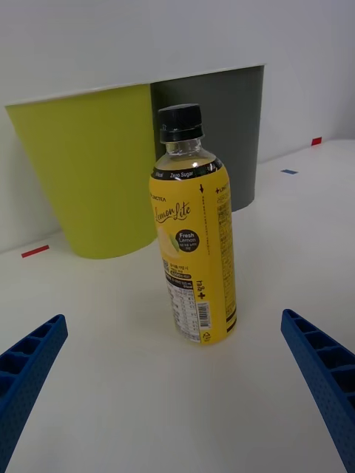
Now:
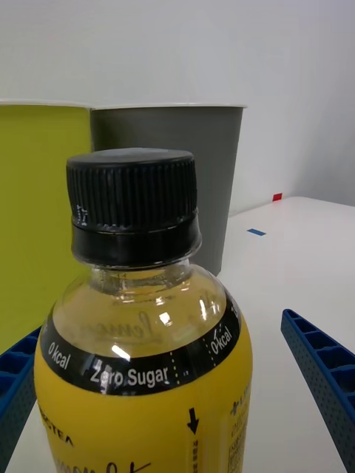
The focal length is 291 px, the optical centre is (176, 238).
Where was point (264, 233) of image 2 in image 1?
[296, 172]
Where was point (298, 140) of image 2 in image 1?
[337, 83]
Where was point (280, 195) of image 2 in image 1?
[320, 139]
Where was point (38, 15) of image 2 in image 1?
[106, 14]
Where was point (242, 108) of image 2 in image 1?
[263, 65]
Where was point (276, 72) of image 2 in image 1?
[310, 18]
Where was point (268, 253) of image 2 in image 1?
[297, 187]
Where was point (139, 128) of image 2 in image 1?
[183, 93]
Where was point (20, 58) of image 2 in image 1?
[96, 49]
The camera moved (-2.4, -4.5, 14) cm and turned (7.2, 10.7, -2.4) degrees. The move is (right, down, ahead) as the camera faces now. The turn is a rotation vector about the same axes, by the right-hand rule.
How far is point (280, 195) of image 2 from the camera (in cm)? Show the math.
In image 1: (320, 139)
Lens distortion: small
Without the rotation = (320, 139) rotated by (-7.2, -10.7, 2.4) degrees = (257, 188)
Parallax in x = 257 - 280 = -23 px
Pixels from centre = 257 - 176 = 81 px
Depth = (focal length · move right - pixels from centre · move ahead) / parallax = (291 · (-2.4) - 81 · 14) / (-23) = (-698.4 - 1134) / (-23) = -1832.4 / (-23) = 79.7 cm
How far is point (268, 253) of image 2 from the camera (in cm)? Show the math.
In image 1: (297, 187)
Lens distortion: small
Without the rotation = (297, 187) rotated by (-7.2, -10.7, 2.4) degrees = (237, 230)
Parallax in x = 237 - 268 = -31 px
Pixels from centre = 237 - 176 = 61 px
Depth = (focal length · move right - pixels from centre · move ahead) / parallax = (291 · (-2.4) - 61 · 14) / (-31) = (-698.4 - 854) / (-31) = -1552.4 / (-31) = 50.1 cm
